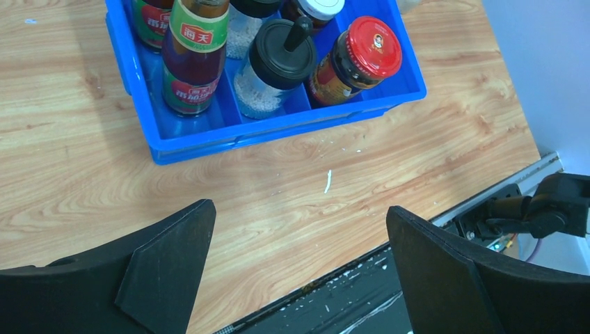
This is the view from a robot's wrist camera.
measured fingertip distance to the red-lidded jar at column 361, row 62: 188 mm.
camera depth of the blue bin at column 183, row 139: 255 mm.
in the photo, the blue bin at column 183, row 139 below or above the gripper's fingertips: Above.
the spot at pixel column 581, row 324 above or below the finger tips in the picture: Below.
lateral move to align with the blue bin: Left: 101 mm.
